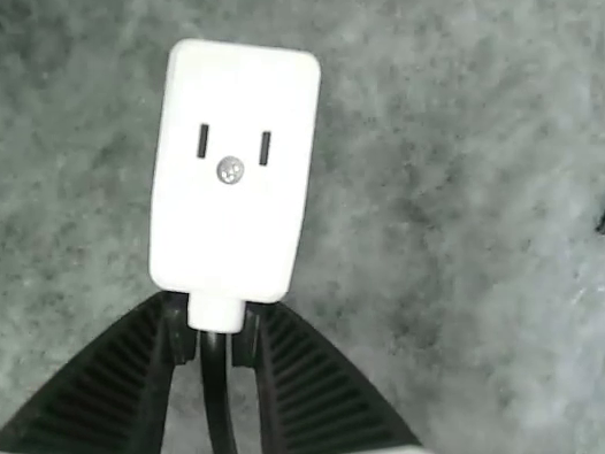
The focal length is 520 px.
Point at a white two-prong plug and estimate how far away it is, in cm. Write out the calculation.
Pixel: (234, 155)
Opposite edges: (212, 330), (247, 45)
Apparent size = sqrt((247 - 212)^2 + (330 - 45)^2) = 287 px
True size ≈ 6.0 cm
Depth = focal length * true size / apparent size = 520 * 6.0 / 287 = 10.9 cm
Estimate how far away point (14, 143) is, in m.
0.115
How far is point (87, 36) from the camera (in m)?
0.112
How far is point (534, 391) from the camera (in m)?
0.158
